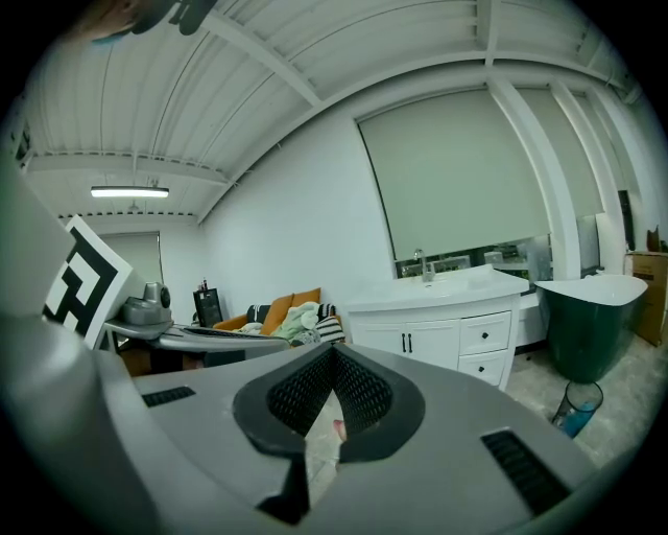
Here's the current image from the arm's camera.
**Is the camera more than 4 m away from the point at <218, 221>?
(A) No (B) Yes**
(A)

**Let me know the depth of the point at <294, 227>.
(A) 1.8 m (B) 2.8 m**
(A)

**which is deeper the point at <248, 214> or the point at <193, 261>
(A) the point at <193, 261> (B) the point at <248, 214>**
(A)

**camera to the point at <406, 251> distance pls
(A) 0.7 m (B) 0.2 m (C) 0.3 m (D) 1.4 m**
(D)

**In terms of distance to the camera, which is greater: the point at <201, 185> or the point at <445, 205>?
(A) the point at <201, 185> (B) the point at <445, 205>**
(A)

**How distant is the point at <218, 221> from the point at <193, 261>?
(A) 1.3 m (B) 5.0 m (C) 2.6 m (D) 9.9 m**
(A)

